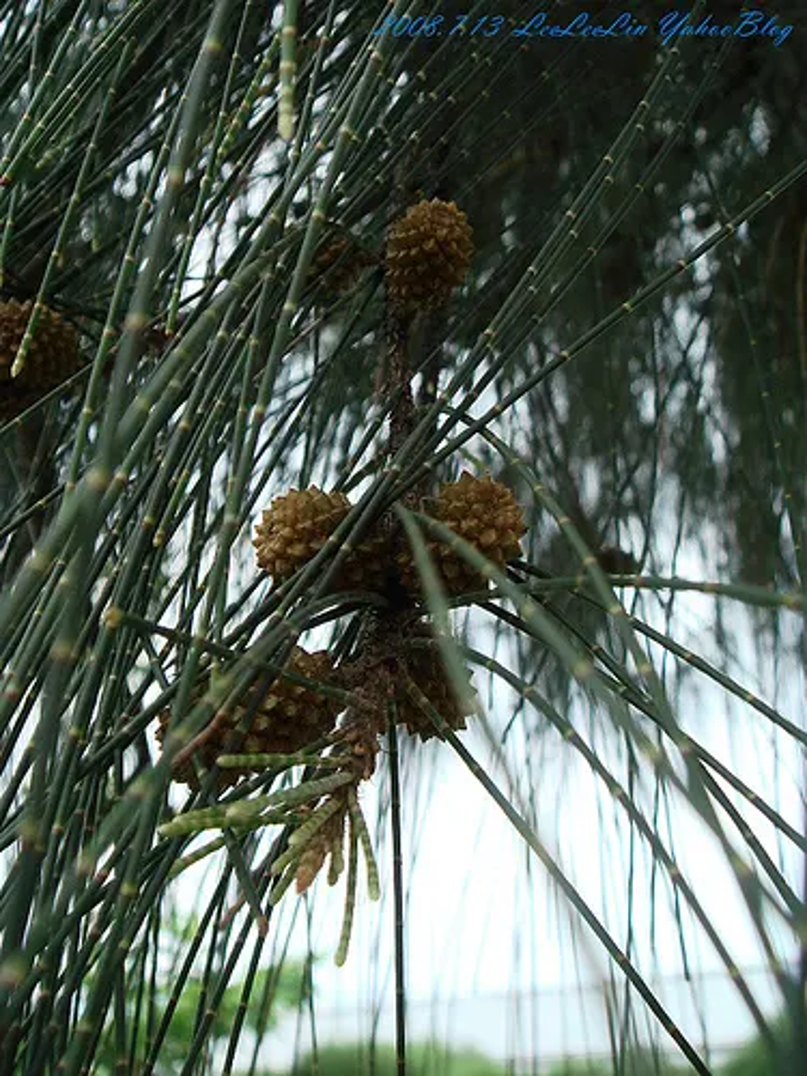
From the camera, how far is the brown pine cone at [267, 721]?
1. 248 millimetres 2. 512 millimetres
1
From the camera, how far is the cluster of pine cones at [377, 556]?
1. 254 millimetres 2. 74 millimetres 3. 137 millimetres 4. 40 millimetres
1
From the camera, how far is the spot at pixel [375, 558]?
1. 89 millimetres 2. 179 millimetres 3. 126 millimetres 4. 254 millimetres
4
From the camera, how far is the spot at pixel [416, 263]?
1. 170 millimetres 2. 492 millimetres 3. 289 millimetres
3
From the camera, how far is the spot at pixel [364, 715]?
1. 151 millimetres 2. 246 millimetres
2
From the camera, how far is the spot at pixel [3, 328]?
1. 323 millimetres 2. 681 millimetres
1
